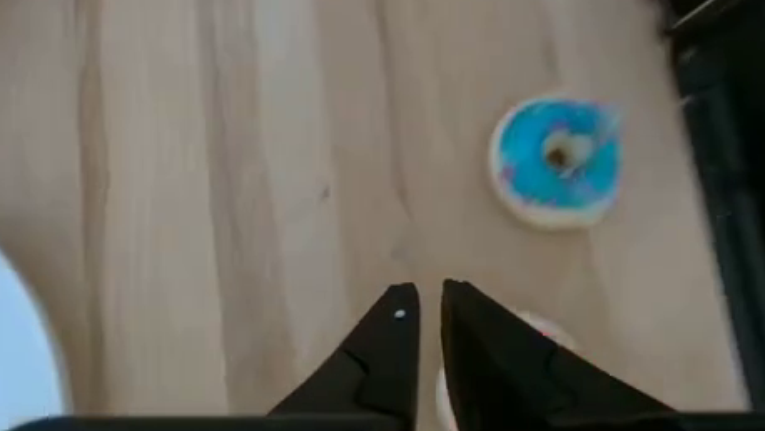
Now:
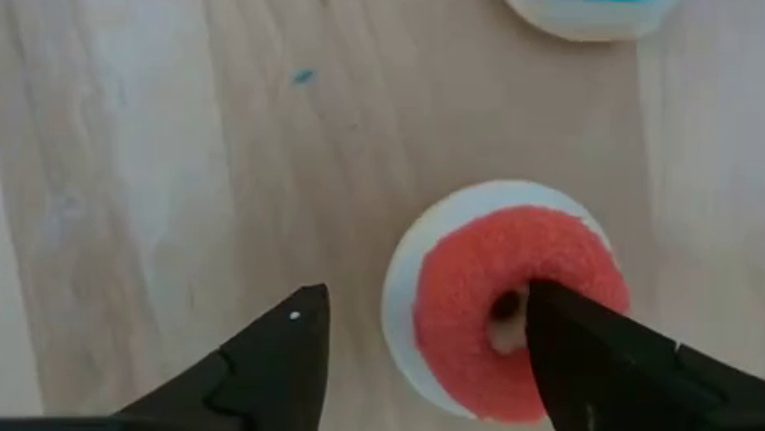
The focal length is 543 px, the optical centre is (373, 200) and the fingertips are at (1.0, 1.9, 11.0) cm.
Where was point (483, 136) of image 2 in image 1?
[502, 286]
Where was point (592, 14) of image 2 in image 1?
[560, 216]
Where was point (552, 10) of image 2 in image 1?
[537, 215]
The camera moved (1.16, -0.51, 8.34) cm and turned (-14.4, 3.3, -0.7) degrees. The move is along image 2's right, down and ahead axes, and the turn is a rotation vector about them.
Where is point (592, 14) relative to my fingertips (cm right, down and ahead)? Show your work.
In image 1: (560, 216)
Lens distortion: small
With the camera's turn undone = (560, 216) rotated by (14.4, -3.3, 0.7) degrees = (530, 81)
Parallax in y = 81 − 14 = 67 px
Pixels from centre = 81 − 200 = -119 px
Depth = (focal length × move down − pixels from centre × move ahead) ÷ parallax = (543 × (-0.51) − (-119) × 8.34) ÷ 67 = (-276.93 − (-992.46)) ÷ 67 = 715.53 ÷ 67 = 10.7 cm
Right of the camera = (x − centre x) × depth ÷ focal length = (592 − 373) × 10.7 ÷ 543 = 4.3 cm
Down from the camera = (y − centre y) × depth ÷ focal length = (14 − 200) × 10.7 ÷ 543 = -3.7 cm
Offset = (right, down, depth) − fingertips = (4.3, -3.7, 10.7) − (1.0, 1.9, 11.0) = (3.3, -5.6, -0.3) cm
Between the fingers? no
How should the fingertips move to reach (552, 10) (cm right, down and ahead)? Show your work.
In image 1: (537, 215)
Lens distortion: small
With the camera's turn undone = (537, 215) rotated by (14.4, -3.3, 0.7) degrees = (507, 79)
Parallax in y = 79 − 10 = 69 px
Pixels from centre = 79 − 200 = -121 px
Depth = (focal length × move down − pixels from centre × move ahead) ÷ parallax = (543 × (-0.51) − (-121) × 8.34) ÷ 69 = (-276.93 − (-1009.14)) ÷ 69 = 732.21 ÷ 69 = 10.6 cm
Right of the camera = (x − centre x) × depth ÷ focal length = (552 − 373) × 10.6 ÷ 543 = 3.5 cm
Down from the camera = (y − centre y) × depth ÷ focal length = (10 − 200) × 10.6 ÷ 543 = -3.7 cm
Offset = (right, down, depth) − fingertips = (3.5, -3.7, 10.6) − (1.0, 1.9, 11.0) = (2.5, -5.6, -0.4) cm
Between the fingers? no
